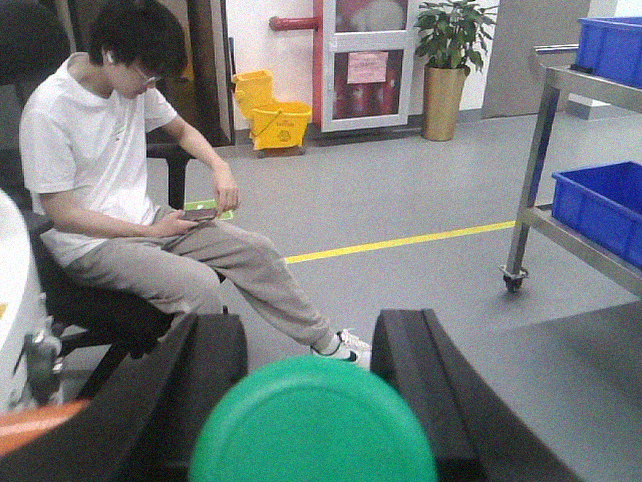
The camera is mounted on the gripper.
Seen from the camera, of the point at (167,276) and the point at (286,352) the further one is the point at (286,352).
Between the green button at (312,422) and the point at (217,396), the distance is 0.02 m.
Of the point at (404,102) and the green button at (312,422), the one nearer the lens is the green button at (312,422).
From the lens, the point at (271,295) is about 1.46 m away.
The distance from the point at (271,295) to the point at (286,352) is 0.32 m.
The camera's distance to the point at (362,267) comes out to 2.18 m.
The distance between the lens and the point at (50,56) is 1.44 m.
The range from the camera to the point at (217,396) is 0.09 m.
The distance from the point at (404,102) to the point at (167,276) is 2.96 m.
